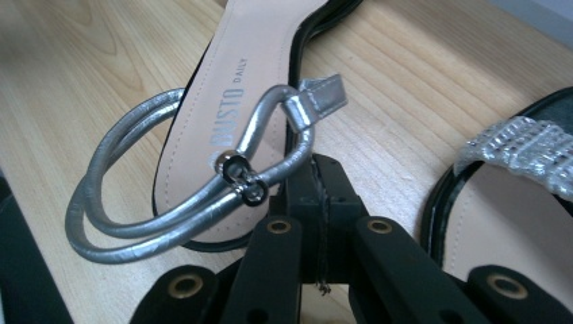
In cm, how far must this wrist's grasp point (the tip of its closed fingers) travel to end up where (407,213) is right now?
6.1

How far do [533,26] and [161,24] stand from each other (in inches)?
8.88

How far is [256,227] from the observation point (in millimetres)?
71

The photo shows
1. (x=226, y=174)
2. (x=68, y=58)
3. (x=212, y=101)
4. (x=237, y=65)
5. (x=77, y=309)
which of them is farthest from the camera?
(x=68, y=58)

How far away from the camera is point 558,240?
11.4 centimetres

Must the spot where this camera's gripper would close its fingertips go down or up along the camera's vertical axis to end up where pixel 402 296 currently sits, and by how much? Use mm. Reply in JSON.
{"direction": "down", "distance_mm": 16}

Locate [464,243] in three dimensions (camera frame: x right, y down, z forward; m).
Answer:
(0.073, 0.034, 0.119)

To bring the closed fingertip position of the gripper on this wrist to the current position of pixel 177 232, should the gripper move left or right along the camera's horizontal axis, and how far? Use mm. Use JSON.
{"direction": "left", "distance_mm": 36}

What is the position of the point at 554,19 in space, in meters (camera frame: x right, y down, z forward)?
(0.140, -0.074, 0.153)

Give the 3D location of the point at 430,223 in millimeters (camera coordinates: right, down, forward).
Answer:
(64, 27, 129)

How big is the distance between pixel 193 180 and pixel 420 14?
167 mm

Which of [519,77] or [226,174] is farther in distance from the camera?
[519,77]

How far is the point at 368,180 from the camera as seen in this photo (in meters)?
0.149

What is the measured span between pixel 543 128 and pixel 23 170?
269mm

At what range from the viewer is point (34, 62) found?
20.6cm

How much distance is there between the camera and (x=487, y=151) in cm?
11.6

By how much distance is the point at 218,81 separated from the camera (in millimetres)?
108

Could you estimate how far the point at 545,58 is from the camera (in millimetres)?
155

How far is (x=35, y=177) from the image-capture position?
0.177 m

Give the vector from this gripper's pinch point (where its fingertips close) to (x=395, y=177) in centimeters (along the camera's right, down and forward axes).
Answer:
(4.6, 0.2, 3.5)

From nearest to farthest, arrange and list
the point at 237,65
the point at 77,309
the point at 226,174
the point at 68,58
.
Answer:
the point at 226,174, the point at 237,65, the point at 77,309, the point at 68,58

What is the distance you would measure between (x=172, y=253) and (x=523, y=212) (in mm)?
161

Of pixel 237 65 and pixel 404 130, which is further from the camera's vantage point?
pixel 404 130

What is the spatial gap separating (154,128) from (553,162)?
188 mm

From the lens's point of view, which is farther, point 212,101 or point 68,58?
point 68,58

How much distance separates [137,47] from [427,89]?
0.608 ft

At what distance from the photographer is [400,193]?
145mm
